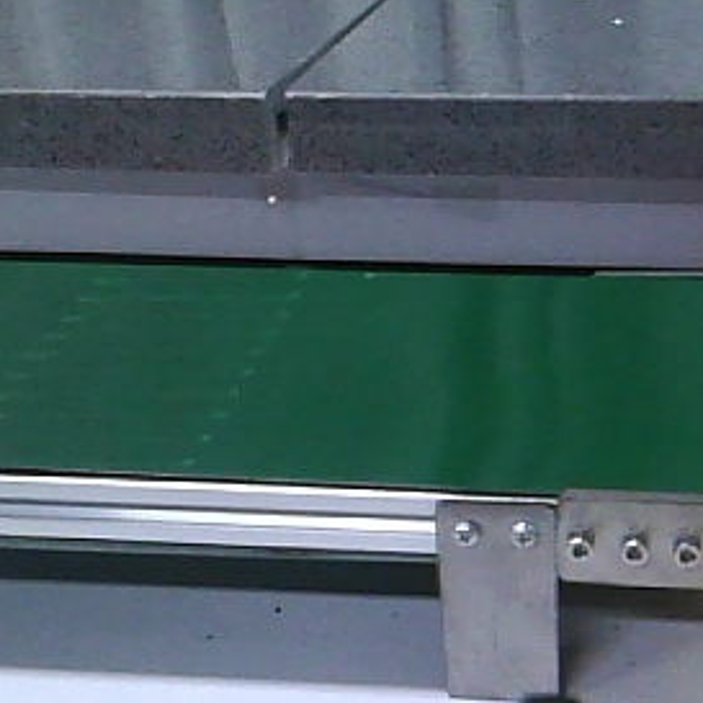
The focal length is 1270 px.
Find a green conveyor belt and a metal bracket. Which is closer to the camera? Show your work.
Green conveyor belt: pixel (338, 377), depth ≈ 40.3 cm
Metal bracket: pixel (498, 549), depth ≈ 34.5 cm
Comparison: 34.5 < 40.3
Closer: metal bracket
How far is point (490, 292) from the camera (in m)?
0.458
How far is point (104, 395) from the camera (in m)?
0.395
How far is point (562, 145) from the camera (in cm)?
59.4
